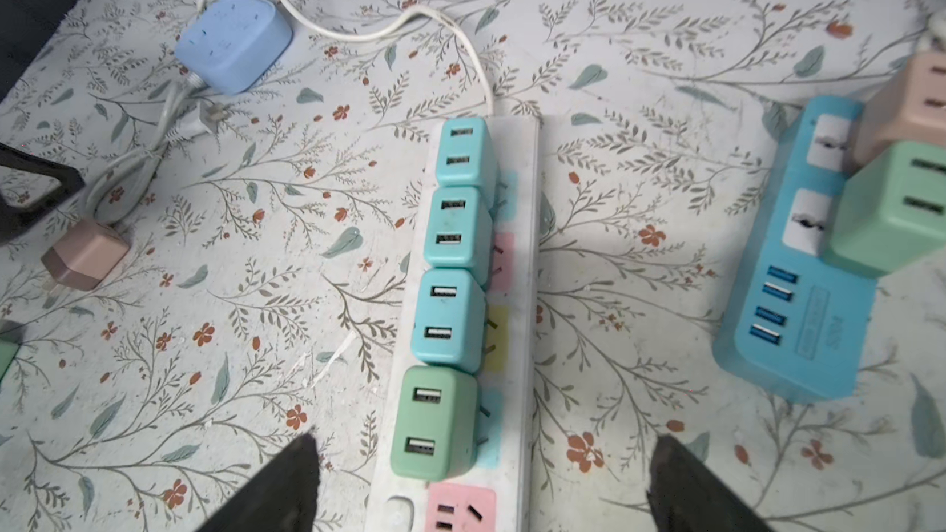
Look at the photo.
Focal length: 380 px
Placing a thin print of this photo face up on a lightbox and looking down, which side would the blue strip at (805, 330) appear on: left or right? right
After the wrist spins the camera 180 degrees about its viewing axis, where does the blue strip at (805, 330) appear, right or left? left
